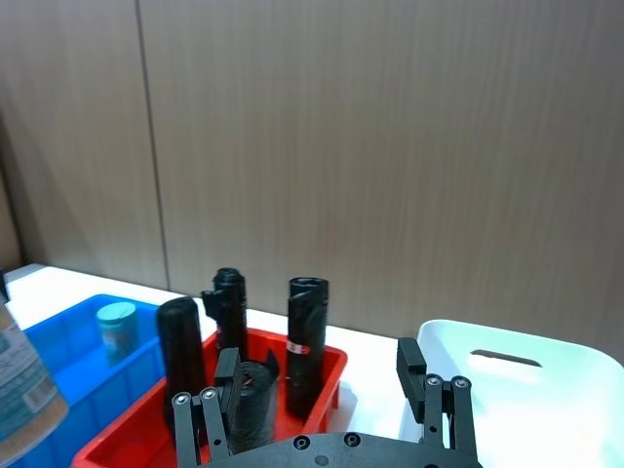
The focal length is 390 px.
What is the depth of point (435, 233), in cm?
54.6
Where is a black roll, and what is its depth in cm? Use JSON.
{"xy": [308, 297], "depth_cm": 41.2}
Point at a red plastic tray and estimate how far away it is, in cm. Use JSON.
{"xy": [135, 441], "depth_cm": 36.5}
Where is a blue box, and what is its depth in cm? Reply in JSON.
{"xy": [98, 390], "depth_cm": 39.8}
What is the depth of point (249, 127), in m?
0.598
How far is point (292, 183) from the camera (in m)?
0.600
